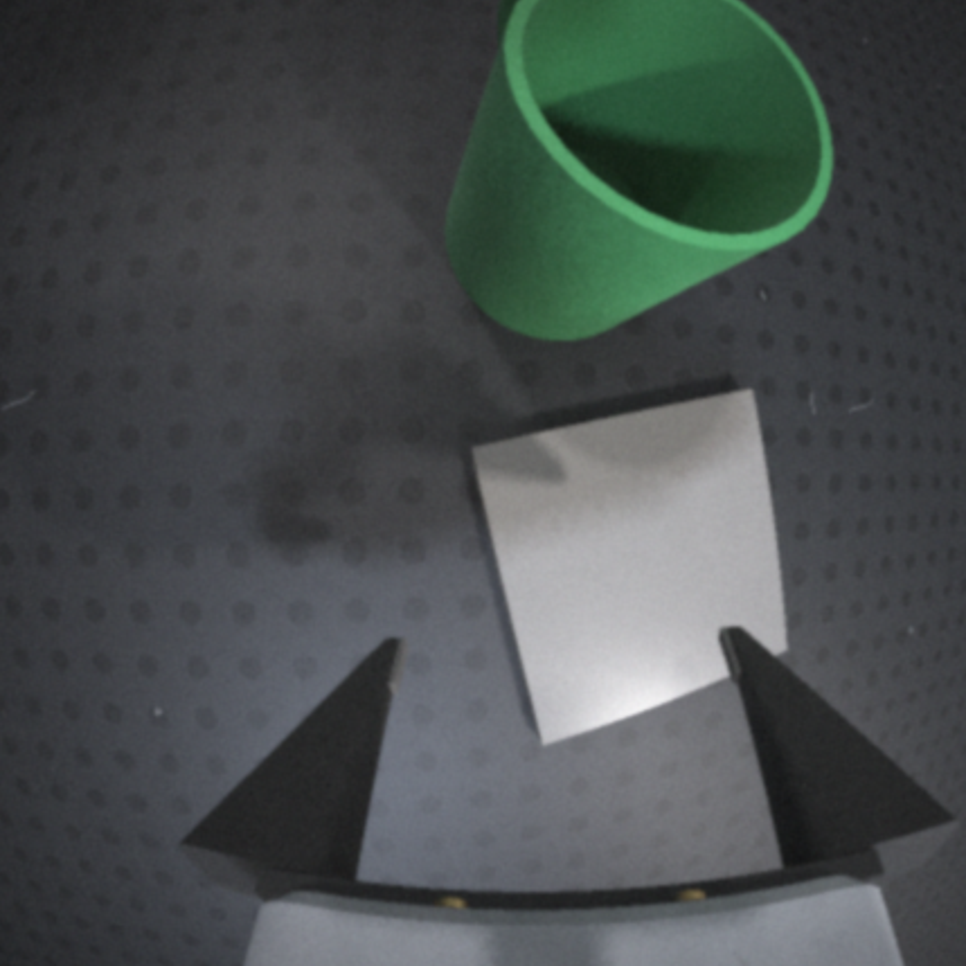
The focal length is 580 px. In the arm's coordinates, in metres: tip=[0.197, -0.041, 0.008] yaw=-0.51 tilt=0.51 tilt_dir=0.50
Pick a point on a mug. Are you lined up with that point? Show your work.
Mug: at (645, 127)
Spot straight below the gripper: (527, 603)
Offset right in the picture ≈ 0.035 m
Offset up in the picture ≈ 0.143 m
Picture right, in the arm's axes = (cos(yaw), sin(yaw)) = (cos(-0.51), sin(-0.51)) = (0.873, -0.488)
Picture up, in the arm's axes = (-sin(yaw), cos(yaw)) = (0.488, 0.873)
Move = offset right · picture right + offset up · picture up = 0.035 · (0.873, -0.488) + 0.143 · (0.488, 0.873) = (0.100, 0.108) m
Target = tip + move = (0.197, -0.041) + (0.100, 0.108) = (0.297, 0.067) m
Length of the move = √(0.100² + 0.108²) = 0.147 m
Lined up (within 0.02 m)? 0.147 ≥ 0.02, so no
